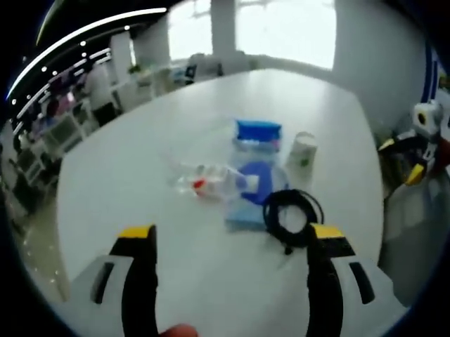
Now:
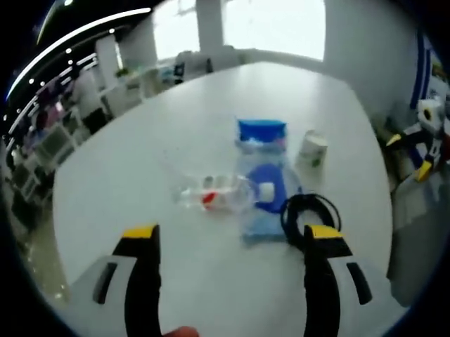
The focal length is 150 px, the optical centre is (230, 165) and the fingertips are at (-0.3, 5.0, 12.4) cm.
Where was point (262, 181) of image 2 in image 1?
[249, 173]
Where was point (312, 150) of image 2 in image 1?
[301, 150]
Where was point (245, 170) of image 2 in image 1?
[238, 165]
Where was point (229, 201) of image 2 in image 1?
[218, 189]
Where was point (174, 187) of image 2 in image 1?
[171, 177]
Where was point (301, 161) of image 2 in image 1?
[291, 162]
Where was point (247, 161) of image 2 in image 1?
[240, 158]
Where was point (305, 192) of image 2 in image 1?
[291, 188]
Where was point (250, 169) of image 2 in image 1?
[242, 164]
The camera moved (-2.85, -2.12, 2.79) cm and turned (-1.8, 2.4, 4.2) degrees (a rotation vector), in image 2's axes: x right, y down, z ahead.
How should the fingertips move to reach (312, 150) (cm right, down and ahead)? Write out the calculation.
In image 1: (301, 150)
Lens distortion: too large to triangulate
Estimated depth ≈ 25.6 cm
Right of the camera ≈ 15.7 cm
Down from the camera ≈ -2.8 cm
From the fingertips = (right, down, depth) − fingertips = (15.7, -2.8, 25.6) − (-0.3, 5.0, 12.4) = (16.0, -7.8, 13.2) cm
Between the fingers? no
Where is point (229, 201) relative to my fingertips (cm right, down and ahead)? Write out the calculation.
In image 1: (218, 189)
Lens distortion: small
Without the rotation = (218, 189) rotated by (1.8, -2.4, -4.2) degrees = (213, 185)
Shift in x = 213 − 229 = -16 px
Pixels from centre = 213 − 230 = -17 px
Depth = (focal length × move right − pixels from centre × move ahead) ÷ shift = (150 × (-2.85) − (-17) × 2.79) ÷ (-16) = (-427.5 − (-47.43)) ÷ (-16) = -380.07 ÷ (-16) = 23.8 cm
Right of the camera ≈ -0.2 cm
Down from the camera ≈ 5.9 cm
From the fingertips = (right, down, depth) − fingertips = (-0.2, 5.9, 23.8) − (-0.3, 5.0, 12.4) = (0.1, 0.9, 11.4) cm
Between the fingers? no
